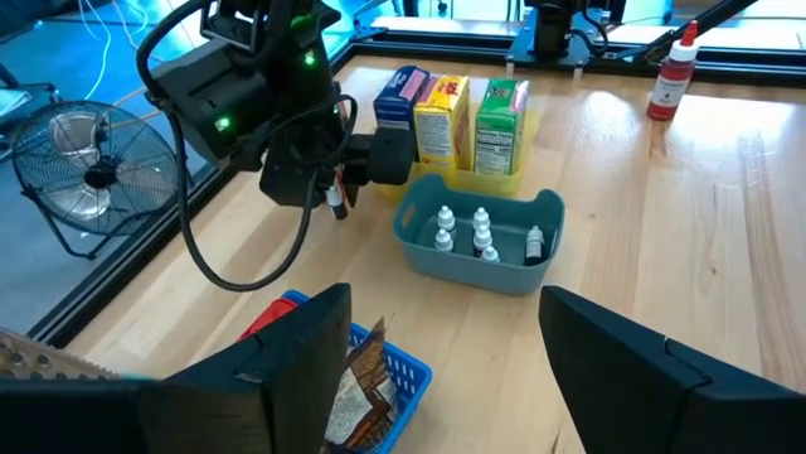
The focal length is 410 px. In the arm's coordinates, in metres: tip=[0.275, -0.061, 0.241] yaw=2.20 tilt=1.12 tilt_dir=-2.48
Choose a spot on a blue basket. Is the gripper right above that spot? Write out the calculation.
Blue basket: at (409, 372)
Spot straight below the gripper: below the image
Error right in the image ~ -0.025 m
Error up in the image ~ 0.075 m
Image right, in the arm's axes = (cos(yaw), sin(yaw)) = (cos(2.20), sin(2.20)) = (-0.589, 0.808)
Image up, in the arm's axes = (-sin(yaw), cos(yaw)) = (-0.808, -0.589)
Move = error right * image right + error up * image up = -0.025 * (-0.589, 0.808) + 0.075 * (-0.808, -0.589) = (-0.046, -0.064) m
Target = tip + move = (0.275, -0.061) + (-0.046, -0.064) = (0.229, -0.125) m
Length of the move = sqrt((-0.046)**2 + (-0.064)**2) = 0.079 m
Lined up (within 0.02 m)? 0.079 >= 0.02, so no
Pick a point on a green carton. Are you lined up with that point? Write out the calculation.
Green carton: at (501, 109)
Spot straight below the gripper: below the image
Error right in the image ~ 0.071 m
Error up in the image ~ 0.292 m
Image right, in the arm's axes = (cos(yaw), sin(yaw)) = (cos(2.20), sin(2.20)) = (-0.589, 0.808)
Image up, in the arm's axes = (-sin(yaw), cos(yaw)) = (-0.808, -0.589)
Move = error right * image right + error up * image up = 0.071 * (-0.589, 0.808) + 0.292 * (-0.808, -0.589) = (-0.278, -0.115) m
Target = tip + move = (0.275, -0.061) + (-0.278, -0.115) = (-0.003, -0.176) m
Length of the move = sqrt((-0.278)**2 + (-0.115)**2) = 0.301 m
Lined up (within 0.02 m)? 0.301 >= 0.02, so no
